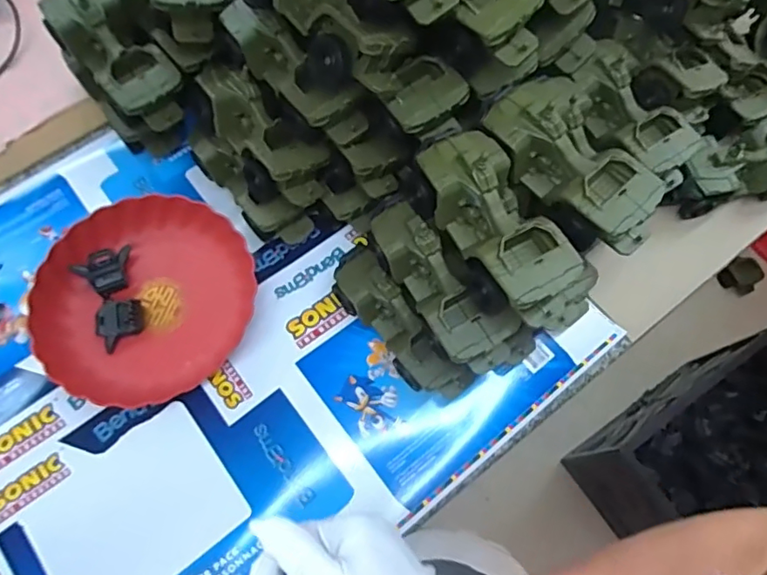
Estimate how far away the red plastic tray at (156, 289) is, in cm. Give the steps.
Endpoints: (27, 301), (254, 301)
Real size ≈ 26.3 cm
Apparent size = 254 − 27 = 227 px
Focal length ≈ 540 px
Depth = focal length × real size ÷ apparent size = 540 × 26.3 ÷ 227 = 62.6 cm
